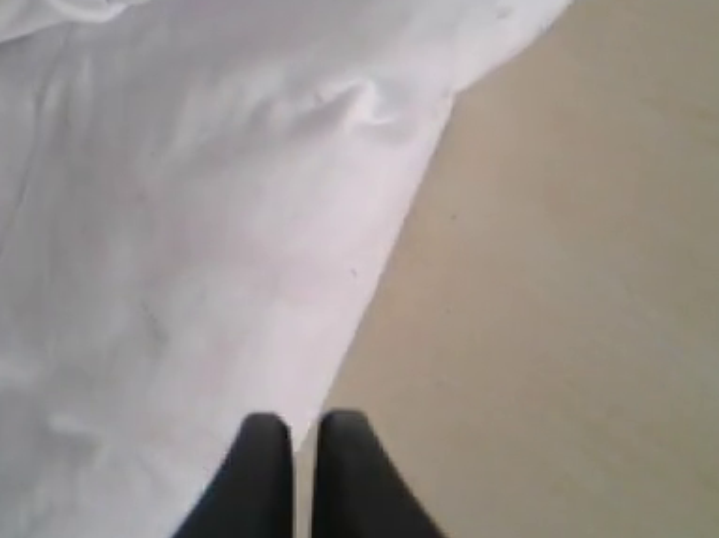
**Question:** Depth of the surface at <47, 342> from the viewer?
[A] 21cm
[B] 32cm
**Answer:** [B]

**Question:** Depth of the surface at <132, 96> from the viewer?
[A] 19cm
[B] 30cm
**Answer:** [B]

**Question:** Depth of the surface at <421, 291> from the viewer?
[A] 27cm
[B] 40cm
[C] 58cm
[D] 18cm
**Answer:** [A]

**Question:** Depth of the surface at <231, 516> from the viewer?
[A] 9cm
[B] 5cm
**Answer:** [A]

